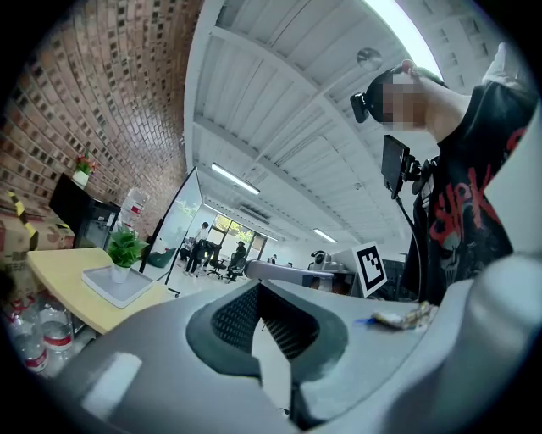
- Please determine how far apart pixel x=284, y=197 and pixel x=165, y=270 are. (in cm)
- ~345.6 cm
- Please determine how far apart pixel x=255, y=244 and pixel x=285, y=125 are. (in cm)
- ~388.2 cm
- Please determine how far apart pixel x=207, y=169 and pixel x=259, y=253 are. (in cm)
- ~335.1 cm
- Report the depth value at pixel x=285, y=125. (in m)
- ~1.634 m
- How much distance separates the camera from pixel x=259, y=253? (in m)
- ~4.604 m
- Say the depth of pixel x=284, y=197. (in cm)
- ~344.0 cm
